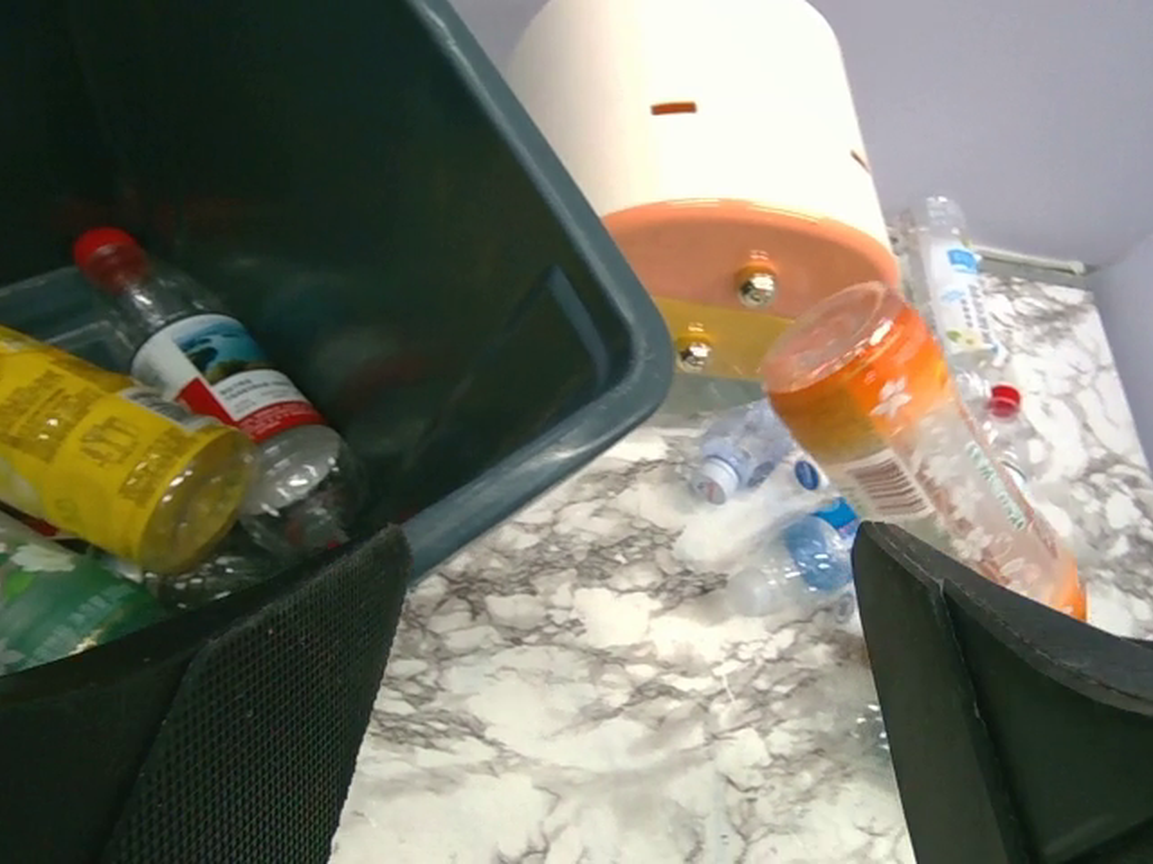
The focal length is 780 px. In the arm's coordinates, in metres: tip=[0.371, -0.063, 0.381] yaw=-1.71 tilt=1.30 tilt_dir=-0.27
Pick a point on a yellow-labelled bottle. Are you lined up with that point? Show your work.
Yellow-labelled bottle: at (36, 423)
Spot straight below the gripper: (382, 695)
Offset right in the image ≈ -0.157 m
Offset up in the image ≈ 0.083 m
Image right, in the arm's axes = (cos(yaw), sin(yaw)) = (cos(-1.71), sin(-1.71)) = (-0.139, -0.990)
Image up, in the arm's axes = (-sin(yaw), cos(yaw)) = (0.990, -0.139)
Move = offset right · image right + offset up · image up = -0.157 · (-0.139, -0.990) + 0.083 · (0.990, -0.139) = (0.104, 0.144) m
Target = tip + move = (0.371, -0.063) + (0.104, 0.144) = (0.475, 0.081) m
Distance to move = √(0.104² + 0.144²) = 0.178 m
Lined up (within 0.02 m)? 0.178 ≥ 0.02, so no
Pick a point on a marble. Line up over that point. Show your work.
Marble: at (613, 724)
Spot straight below the gripper: (382, 695)
Offset right in the image ≈ 0.146 m
Offset up in the image ≈ -0.013 m
Image right, in the arm's axes = (cos(yaw), sin(yaw)) = (cos(-1.71), sin(-1.71)) = (-0.139, -0.990)
Image up, in the arm's axes = (-sin(yaw), cos(yaw)) = (0.990, -0.139)
Move = offset right · image right + offset up · image up = 0.146 · (-0.139, -0.990) + (-0.013) · (0.990, -0.139) = (-0.033, -0.143) m
Target = tip + move = (0.371, -0.063) + (-0.033, -0.143) = (0.338, -0.206) m
Distance to move = √((-0.033)² + (-0.143)²) = 0.147 m
Lined up before moving (within 0.02 m)? 0.147 ≥ 0.02, so no
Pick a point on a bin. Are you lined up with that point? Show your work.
Bin: at (296, 135)
Spot straight below the gripper: (382, 695)
Offset right in the image ≈ -0.082 m
Offset up in the image ≈ 0.169 m
Image right, in the arm's axes = (cos(yaw), sin(yaw)) = (cos(-1.71), sin(-1.71)) = (-0.139, -0.990)
Image up, in the arm's axes = (-sin(yaw), cos(yaw)) = (0.990, -0.139)
Move = offset right · image right + offset up · image up = -0.082 · (-0.139, -0.990) + 0.169 · (0.990, -0.139) = (0.179, 0.058) m
Target = tip + move = (0.371, -0.063) + (0.179, 0.058) = (0.550, -0.005) m
Distance to move = √(0.179² + 0.058²) = 0.188 m
Lined up (within 0.02 m)? 0.188 ≥ 0.02, so no
